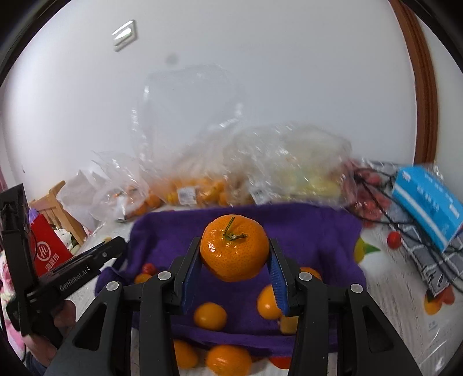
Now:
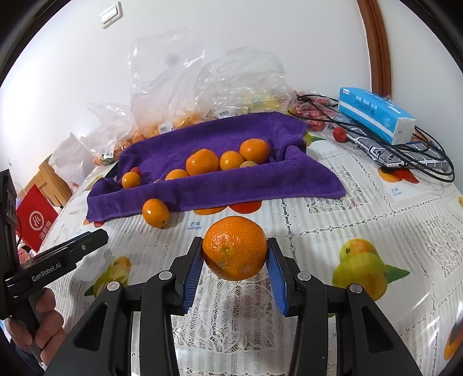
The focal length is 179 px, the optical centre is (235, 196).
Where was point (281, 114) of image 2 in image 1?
[334, 211]
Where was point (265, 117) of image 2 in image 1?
[314, 210]
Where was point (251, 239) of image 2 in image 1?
moved
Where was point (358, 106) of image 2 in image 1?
[418, 199]
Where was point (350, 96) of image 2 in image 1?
[410, 184]
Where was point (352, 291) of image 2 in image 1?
on the gripper
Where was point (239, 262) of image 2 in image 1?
moved
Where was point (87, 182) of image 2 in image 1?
[96, 238]
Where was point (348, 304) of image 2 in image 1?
on the gripper
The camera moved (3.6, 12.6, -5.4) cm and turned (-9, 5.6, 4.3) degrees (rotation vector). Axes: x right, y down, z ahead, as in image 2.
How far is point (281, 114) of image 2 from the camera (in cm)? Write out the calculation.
Same point in image 1: (334, 211)
Lens distortion: too large to triangulate
Depth ≈ 30.2 cm
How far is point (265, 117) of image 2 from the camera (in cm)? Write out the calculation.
Same point in image 1: (314, 210)
Lens distortion: too large to triangulate
Depth ≈ 31.9 cm
